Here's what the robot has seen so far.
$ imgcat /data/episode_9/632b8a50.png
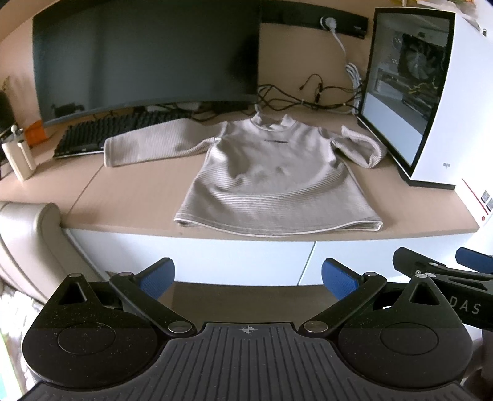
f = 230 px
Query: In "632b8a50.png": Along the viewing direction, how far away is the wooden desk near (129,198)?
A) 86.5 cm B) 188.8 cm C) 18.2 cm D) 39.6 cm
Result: D)
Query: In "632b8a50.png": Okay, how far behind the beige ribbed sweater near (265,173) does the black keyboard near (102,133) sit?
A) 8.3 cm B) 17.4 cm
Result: A)
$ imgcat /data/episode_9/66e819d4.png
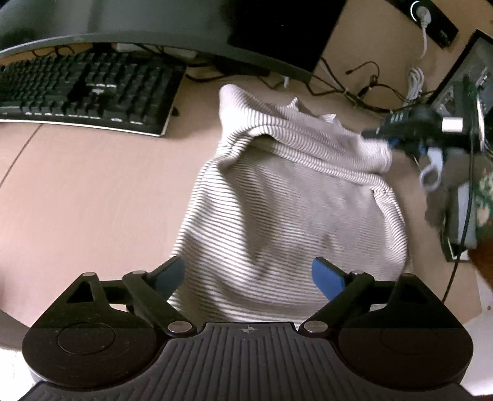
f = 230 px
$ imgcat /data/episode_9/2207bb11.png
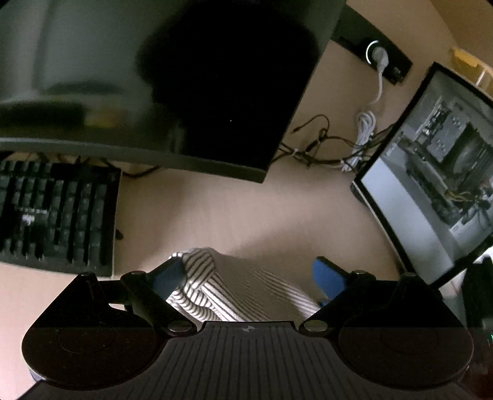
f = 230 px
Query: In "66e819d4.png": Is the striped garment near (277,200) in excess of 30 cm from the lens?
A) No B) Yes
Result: A)
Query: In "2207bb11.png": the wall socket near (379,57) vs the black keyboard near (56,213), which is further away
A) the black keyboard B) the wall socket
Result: B)
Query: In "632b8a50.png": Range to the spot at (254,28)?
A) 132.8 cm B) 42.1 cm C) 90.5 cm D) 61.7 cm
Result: B)
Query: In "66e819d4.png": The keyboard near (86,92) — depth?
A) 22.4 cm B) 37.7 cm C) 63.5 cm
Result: A)
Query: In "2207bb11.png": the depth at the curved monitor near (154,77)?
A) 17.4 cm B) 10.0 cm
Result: A)
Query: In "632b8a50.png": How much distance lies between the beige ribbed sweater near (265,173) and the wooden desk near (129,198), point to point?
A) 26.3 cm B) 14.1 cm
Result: A)
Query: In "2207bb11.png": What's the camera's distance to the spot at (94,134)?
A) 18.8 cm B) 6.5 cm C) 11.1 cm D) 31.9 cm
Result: A)
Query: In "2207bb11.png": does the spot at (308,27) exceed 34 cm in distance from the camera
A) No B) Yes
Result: A)
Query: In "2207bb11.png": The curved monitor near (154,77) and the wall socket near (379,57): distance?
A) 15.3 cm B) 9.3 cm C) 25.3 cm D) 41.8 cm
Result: D)
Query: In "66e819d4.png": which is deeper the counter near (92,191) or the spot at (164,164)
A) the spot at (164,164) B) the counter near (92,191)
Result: A)
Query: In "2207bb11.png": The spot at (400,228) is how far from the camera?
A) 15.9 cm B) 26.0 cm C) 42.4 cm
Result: C)
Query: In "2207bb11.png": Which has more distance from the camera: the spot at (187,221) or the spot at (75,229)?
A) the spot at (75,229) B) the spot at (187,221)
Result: B)
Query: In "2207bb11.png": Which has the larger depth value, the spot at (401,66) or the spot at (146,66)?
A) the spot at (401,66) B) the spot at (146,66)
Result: A)
